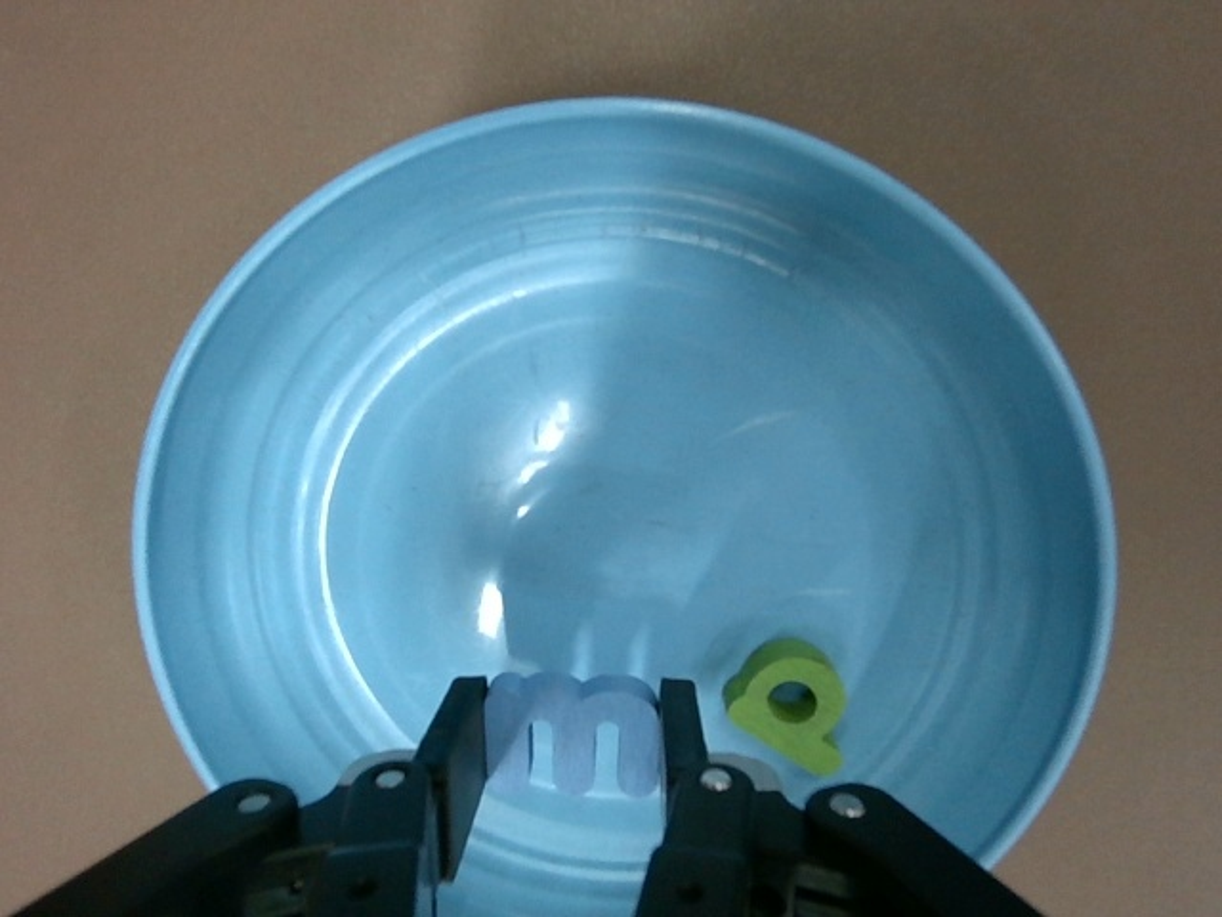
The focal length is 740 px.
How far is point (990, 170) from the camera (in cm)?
14.9
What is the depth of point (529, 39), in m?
0.15
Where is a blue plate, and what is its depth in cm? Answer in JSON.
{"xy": [631, 386], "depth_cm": 16.0}
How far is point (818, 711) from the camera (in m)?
0.17
